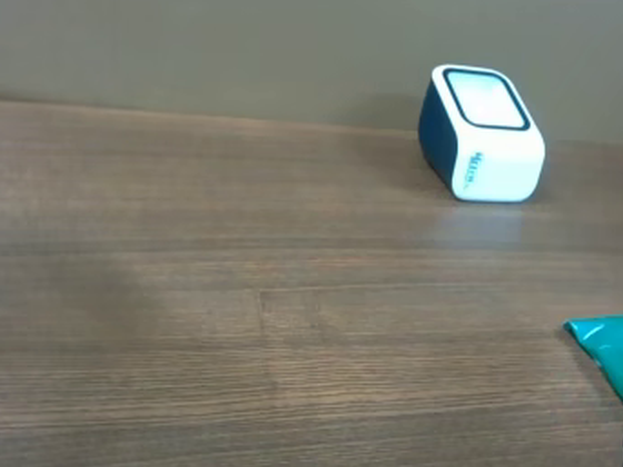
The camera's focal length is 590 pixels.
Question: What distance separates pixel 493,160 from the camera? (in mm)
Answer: About 517 millimeters

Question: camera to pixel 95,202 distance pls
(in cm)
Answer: About 43.8 centimeters

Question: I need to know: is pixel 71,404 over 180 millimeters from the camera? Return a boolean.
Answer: True

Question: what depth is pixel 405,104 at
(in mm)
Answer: About 643 millimeters

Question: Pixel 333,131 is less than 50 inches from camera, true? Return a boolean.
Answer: True

